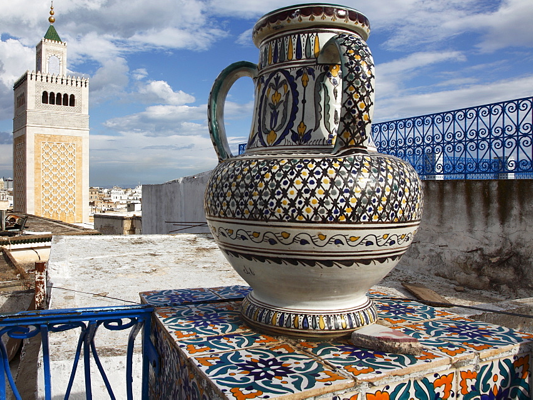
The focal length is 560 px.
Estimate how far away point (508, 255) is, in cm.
212.8
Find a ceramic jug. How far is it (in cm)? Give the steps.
Position in the image: (310, 177)
Opposite edges: (305, 6), (315, 337)
Size in pixels = √((315 − 305)² + (337 − 6)²) = 331 px
Real size ≈ 45.8 cm
Depth = focal length × real size ÷ size in pixels = 560 × 45.8 ÷ 331 = 77.5 cm
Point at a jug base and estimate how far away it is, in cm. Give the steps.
Position in the image: (307, 319)
Opposite edges: (242, 318), (374, 321)
Size in pixels = √((374 − 242)² + (321 − 318)²) = 132 px
Real size ≈ 18.9 cm
Depth = focal length × real size ÷ size in pixels = 560 × 18.9 ÷ 132 = 80.2 cm
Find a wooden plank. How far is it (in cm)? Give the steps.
Position in the image: (424, 293)
Opposite edges: (402, 283), (448, 303)
Size in pixels = √((448 − 402)² + (303 − 283)²) = 50 px
Real size ≈ 17.6 cm
Depth = focal length × real size ÷ size in pixels = 560 × 17.6 ÷ 50 = 197.1 cm
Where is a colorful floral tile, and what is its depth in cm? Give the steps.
Position in the image: (371, 360)
Opposite edges: (298, 345), (447, 364)
Size in pixels = √((447 − 298)² + (364 − 345)²) = 150 px
Real size ≈ 19.4 cm
Depth = focal length × real size ÷ size in pixels = 560 × 19.4 ÷ 150 = 72.4 cm
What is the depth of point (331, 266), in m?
0.76
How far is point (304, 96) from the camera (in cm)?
82.0
